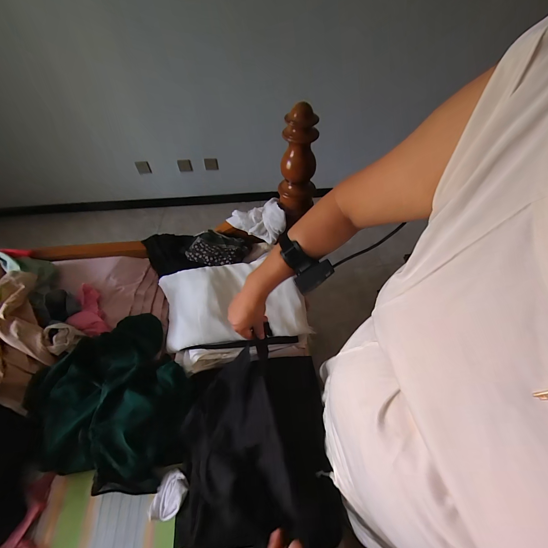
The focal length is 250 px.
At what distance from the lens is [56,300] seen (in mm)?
662

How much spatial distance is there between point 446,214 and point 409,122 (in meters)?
0.795

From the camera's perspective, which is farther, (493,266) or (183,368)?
(183,368)

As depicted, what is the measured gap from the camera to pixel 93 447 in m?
0.538

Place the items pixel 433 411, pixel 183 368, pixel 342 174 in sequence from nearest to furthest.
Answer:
pixel 433 411 → pixel 183 368 → pixel 342 174

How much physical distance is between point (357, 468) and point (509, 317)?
0.210m

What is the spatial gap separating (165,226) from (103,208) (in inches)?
22.58

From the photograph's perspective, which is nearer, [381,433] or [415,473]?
[415,473]

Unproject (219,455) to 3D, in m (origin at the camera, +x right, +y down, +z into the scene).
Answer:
(-0.100, 0.334, 0.470)

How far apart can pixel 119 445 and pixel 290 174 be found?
2.577 feet

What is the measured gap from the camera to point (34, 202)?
199.5 cm

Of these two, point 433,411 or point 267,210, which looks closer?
point 433,411

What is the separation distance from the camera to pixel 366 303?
1.497m

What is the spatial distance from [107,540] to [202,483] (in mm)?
220

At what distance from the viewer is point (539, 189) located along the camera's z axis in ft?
0.524

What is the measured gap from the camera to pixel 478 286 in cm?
19.0

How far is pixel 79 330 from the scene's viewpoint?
0.657m

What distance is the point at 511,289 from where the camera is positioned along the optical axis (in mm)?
173

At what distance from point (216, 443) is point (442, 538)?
0.400 metres

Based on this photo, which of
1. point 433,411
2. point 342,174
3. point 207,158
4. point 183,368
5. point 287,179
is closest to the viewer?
point 433,411

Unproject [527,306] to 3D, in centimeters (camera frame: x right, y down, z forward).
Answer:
(16.5, 2.1, 16.6)

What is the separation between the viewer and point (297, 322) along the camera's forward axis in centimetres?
71.5

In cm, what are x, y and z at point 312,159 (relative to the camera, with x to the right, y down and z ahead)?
(11.3, -33.5, 74.8)
